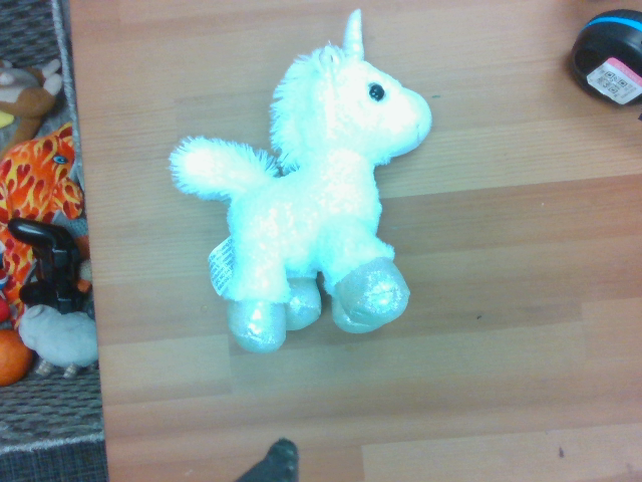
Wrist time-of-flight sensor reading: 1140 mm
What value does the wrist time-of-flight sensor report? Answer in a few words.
1140 mm
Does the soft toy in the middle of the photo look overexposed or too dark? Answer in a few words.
It looks overexposed
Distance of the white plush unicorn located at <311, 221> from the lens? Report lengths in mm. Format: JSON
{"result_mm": 370}
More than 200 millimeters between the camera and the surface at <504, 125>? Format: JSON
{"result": true}
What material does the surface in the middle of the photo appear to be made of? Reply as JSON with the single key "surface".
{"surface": "wood"}
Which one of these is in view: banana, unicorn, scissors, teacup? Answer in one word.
Unicorn
